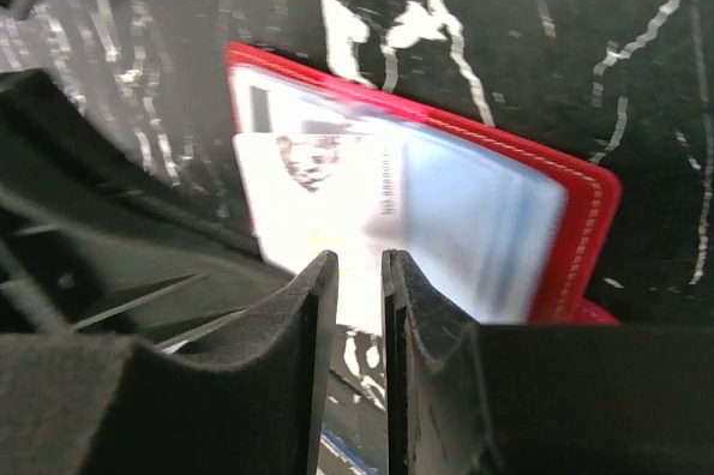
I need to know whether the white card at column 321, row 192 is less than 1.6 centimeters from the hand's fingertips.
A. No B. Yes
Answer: A.
